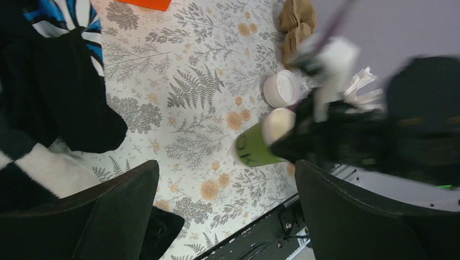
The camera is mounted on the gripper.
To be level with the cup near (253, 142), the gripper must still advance 15 cm.
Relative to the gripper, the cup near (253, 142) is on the right.
